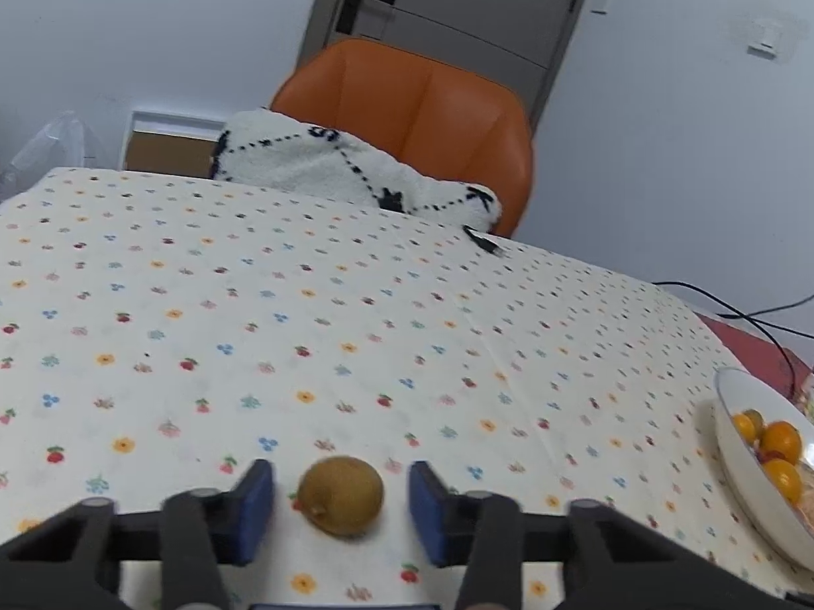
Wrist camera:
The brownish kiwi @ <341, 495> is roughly 2.8 cm across.
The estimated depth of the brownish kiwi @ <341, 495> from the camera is 14.9 cm.
